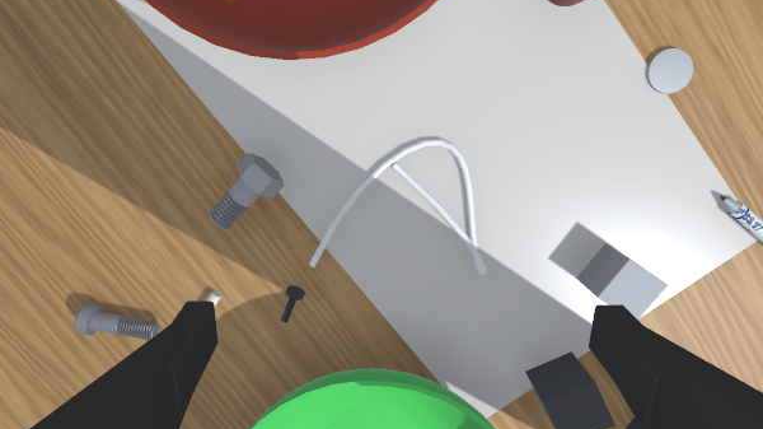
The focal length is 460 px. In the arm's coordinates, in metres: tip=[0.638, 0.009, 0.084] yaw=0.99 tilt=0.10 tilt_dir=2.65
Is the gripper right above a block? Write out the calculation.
Block: pixel (570, 399)
Where the gripper would land: (382, 188)
Error right in the picture ≈ 0.112 m
Error up in the picture ≈ -0.120 m
Picture right, in the arm's axes = (cos(yaw), sin(yaw)) = (cos(0.99), sin(0.99)) = (0.549, 0.836)
Picture up, in the arm's axes = (-sin(yaw), cos(yaw)) = (-0.836, 0.549)
Move = error right * picture right + error up * picture up = 0.112 * (0.549, 0.836) + (-0.120) * (-0.836, 0.549) = (0.162, 0.028) m
New position = tip + move = (0.638, 0.009) + (0.162, 0.028) = (0.800, 0.037) m
Length of the move = sqrt(0.162^2 + 0.028^2) = 0.164 m
Lined up (within 0.02 m)? 0.164 >= 0.02, so no
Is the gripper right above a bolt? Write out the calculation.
Bolt: pixel (246, 190)
Where the gripper would land: (382, 188)
Error right in the picture ≈ -0.080 m
Error up in the picture ≈ 0.002 m
Picture right, in the arm's axes = (cos(yaw), sin(yaw)) = (cos(0.99), sin(0.99)) = (0.549, 0.836)
Picture up, in the arm's axes = (-sin(yaw), cos(yaw)) = (-0.836, 0.549)
Move = error right * picture right + error up * picture up = -0.080 * (0.549, 0.836) + 0.002 * (-0.836, 0.549) = (-0.046, -0.066) m
New position = tip + move = (0.638, 0.009) + (-0.046, -0.066) = (0.592, -0.057) m
Length of the move = sqrt((-0.046)^2 + (-0.066)^2) = 0.080 m
Lined up (within 0.02 m)? 0.080 >= 0.02, so no
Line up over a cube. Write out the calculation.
Cube: pixel (621, 281)
Where the gripper would land: (382, 188)
Error right in the picture ≈ 0.136 m
Error up in the picture ≈ -0.047 m
Picture right, in the arm's axes = (cos(yaw), sin(yaw)) = (cos(0.99), sin(0.99)) = (0.549, 0.836)
Picture up, in the arm's axes = (-sin(yaw), cos(yaw)) = (-0.836, 0.549)
Move = error right * picture right + error up * picture up = 0.136 * (0.549, 0.836) + (-0.047) * (-0.836, 0.549) = (0.114, 0.088) m
New position = tip + move = (0.638, 0.009) + (0.114, 0.088) = (0.752, 0.097) m
Length of the move = sqrt(0.114^2 + 0.088^2) = 0.144 m
Lined up before moving (within 0.02 m)? 0.144 >= 0.02, so no
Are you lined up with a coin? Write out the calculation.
Coin: pixel (669, 70)
Where the gripper would land: (382, 188)
Error right in the picture ≈ 0.164 m
Error up in the picture ≈ 0.071 m
Picture right, in the arm's axes = (cos(yaw), sin(yaw)) = (cos(0.99), sin(0.99)) = (0.549, 0.836)
Picture up, in the arm's axes = (-sin(yaw), cos(yaw)) = (-0.836, 0.549)
Move = error right * picture right + error up * picture up = 0.164 * (0.549, 0.836) + 0.071 * (-0.836, 0.549) = (0.031, 0.176) m
New position = tip + move = (0.638, 0.009) + (0.031, 0.176) = (0.669, 0.185) m
Length of the move = sqrt(0.031^2 + 0.176^2) = 0.179 m
Lined up (within 0.02 m)? 0.179 >= 0.02, so no
